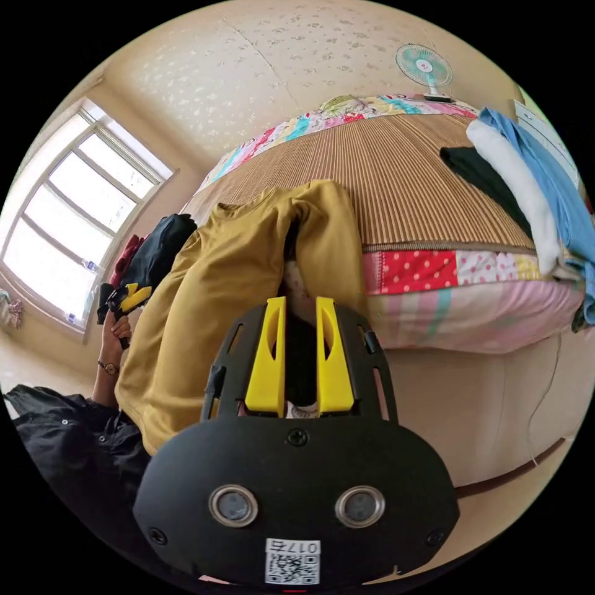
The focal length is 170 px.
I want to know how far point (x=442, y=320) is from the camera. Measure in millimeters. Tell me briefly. In this image, the depth of point (x=442, y=320) is roughly 196 mm.
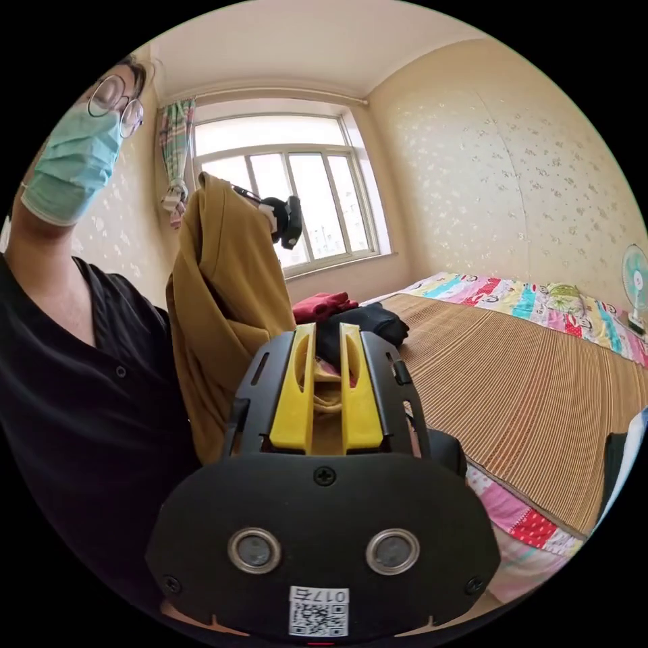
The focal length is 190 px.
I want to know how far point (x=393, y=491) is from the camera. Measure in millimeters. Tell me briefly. In this image, the depth of point (x=393, y=491) is roughly 39 mm.
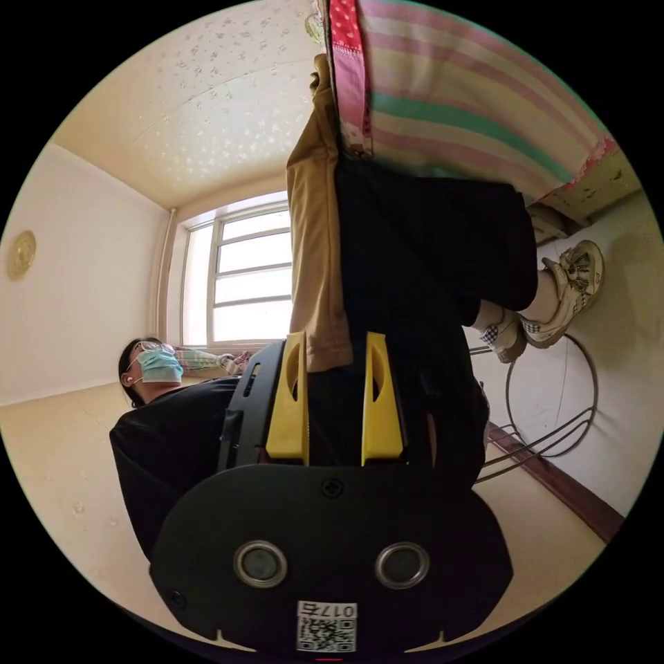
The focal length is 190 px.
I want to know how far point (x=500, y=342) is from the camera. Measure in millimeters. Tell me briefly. In this image, the depth of point (x=500, y=342) is roughly 345 mm.
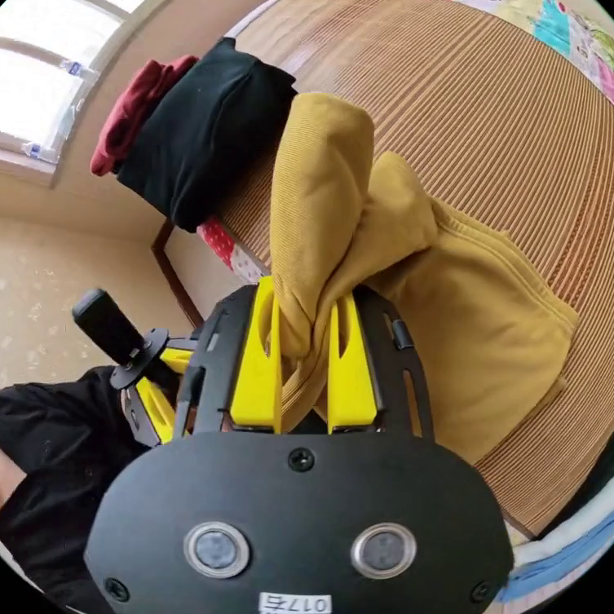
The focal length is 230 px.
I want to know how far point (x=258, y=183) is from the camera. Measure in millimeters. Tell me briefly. In this image, the depth of point (x=258, y=183) is roughly 315 mm.
